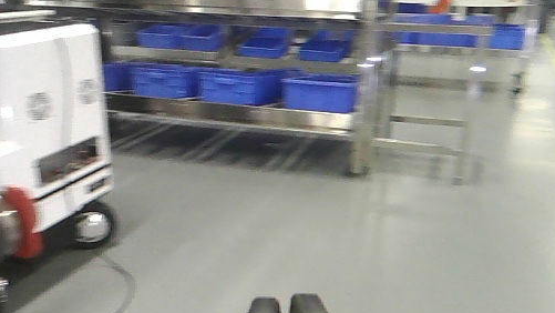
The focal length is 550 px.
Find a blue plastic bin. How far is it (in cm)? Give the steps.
Pixel: (306, 92)
Edges: (283, 91), (356, 95)
Apparent size = √((356 - 283)² + (95 - 91)²) = 73 px
Actual size ≈ 36.8 cm
Depth = focal length · actual size / apparent size = 550 · 36.8 / 73 = 277.3 cm
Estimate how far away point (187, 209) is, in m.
2.55
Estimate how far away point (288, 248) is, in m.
2.19
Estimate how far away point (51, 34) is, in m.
1.80
